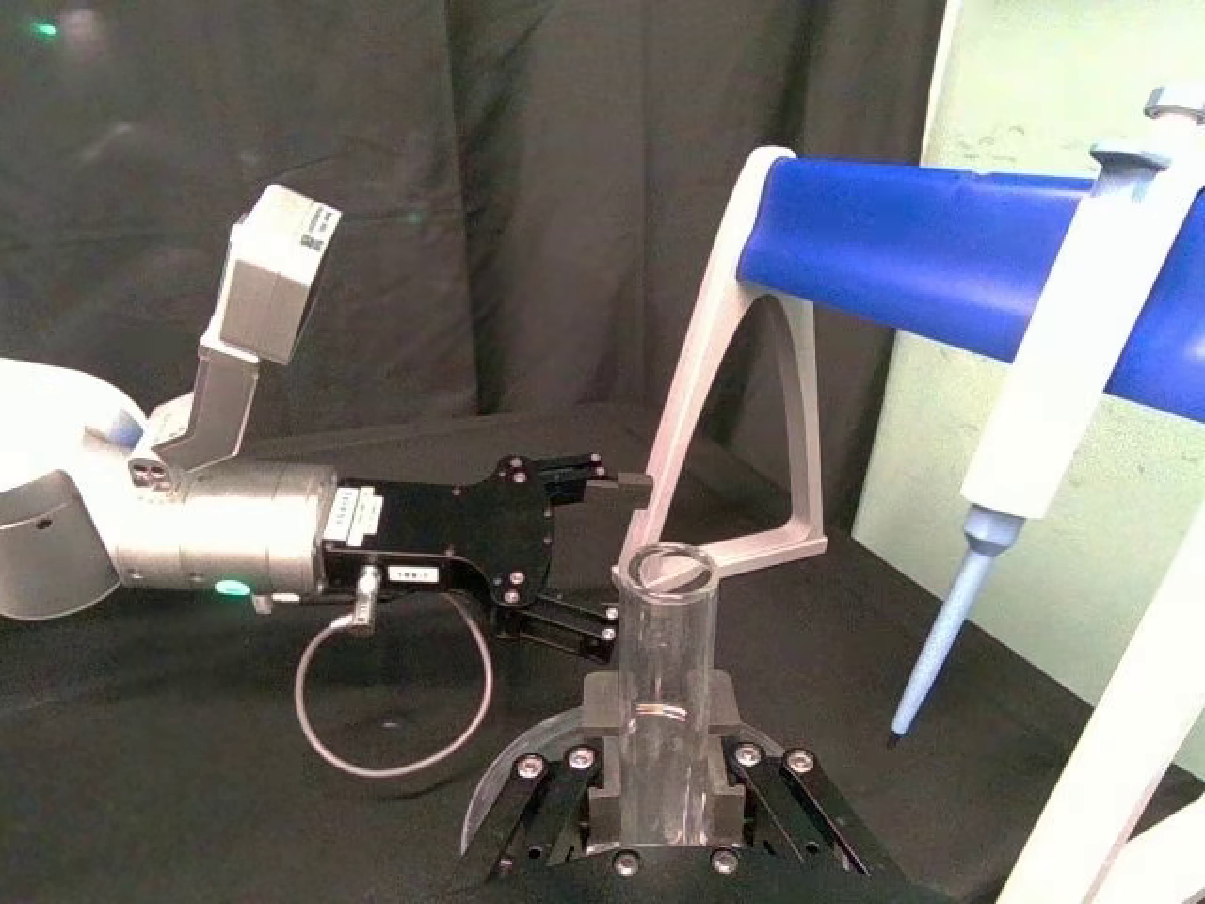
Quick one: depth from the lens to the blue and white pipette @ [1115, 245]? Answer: 22.5 centimetres
